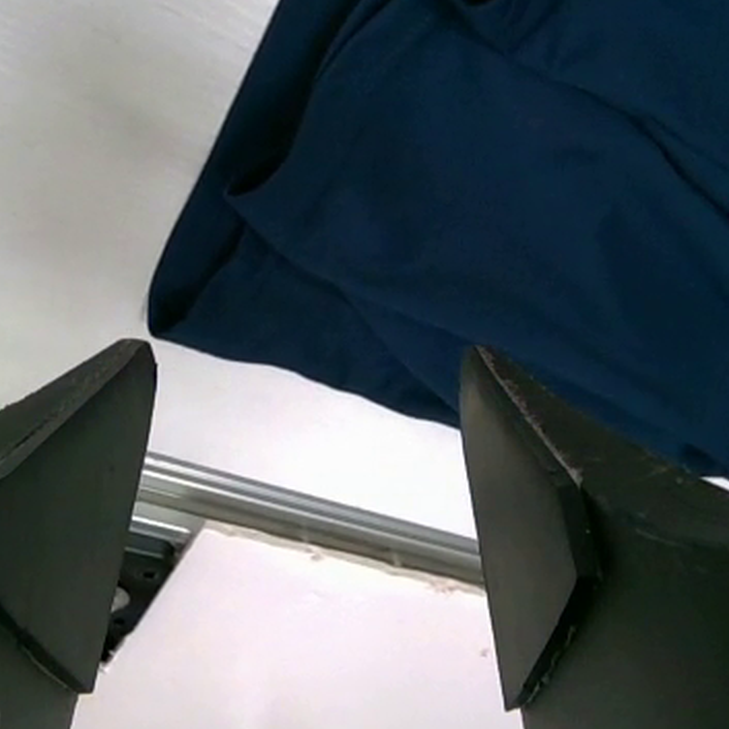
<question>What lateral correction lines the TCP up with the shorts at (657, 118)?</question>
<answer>right 11.1cm</answer>
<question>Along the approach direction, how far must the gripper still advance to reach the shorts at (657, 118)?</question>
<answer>13.3cm</answer>
